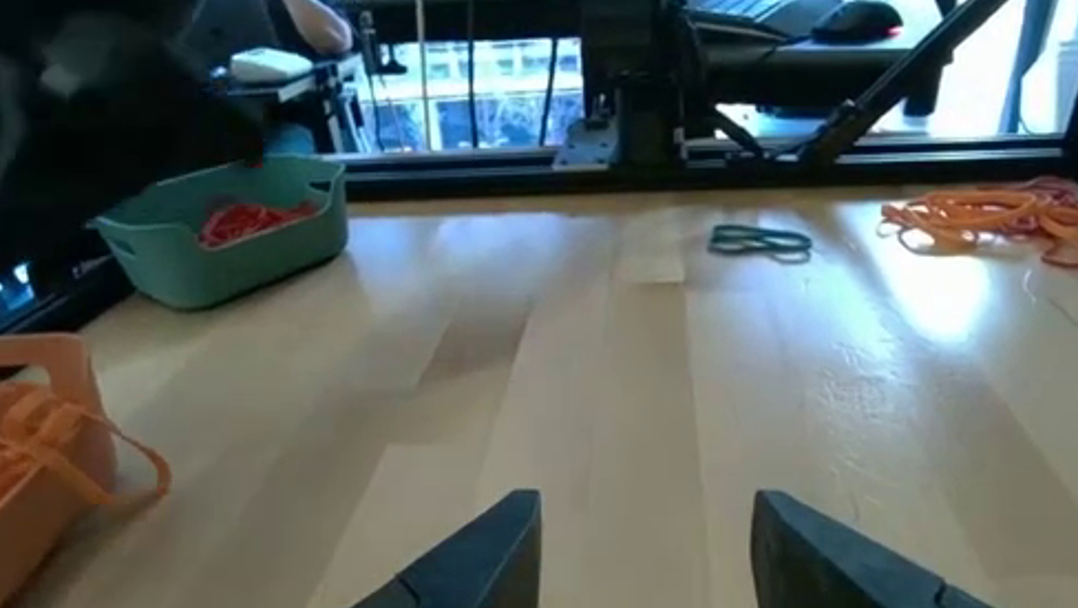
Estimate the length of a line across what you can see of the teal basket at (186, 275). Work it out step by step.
Actual size: about 14.3 cm
Edges: (123, 262), (344, 199)
Apparent size = sqrt((344 - 123)^2 + (262 - 199)^2) = 230 px
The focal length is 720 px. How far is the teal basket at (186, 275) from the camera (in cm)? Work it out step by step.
Depth = focal length * actual size / apparent size = 720 * 14.3 / 230 = 44.8 cm
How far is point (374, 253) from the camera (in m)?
0.516
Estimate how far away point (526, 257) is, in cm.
49.5
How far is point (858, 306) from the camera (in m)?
0.406
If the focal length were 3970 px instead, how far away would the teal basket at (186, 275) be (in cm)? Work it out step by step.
Depth = focal length * actual size / apparent size = 3970 * 14.3 / 230 = 246.8 cm
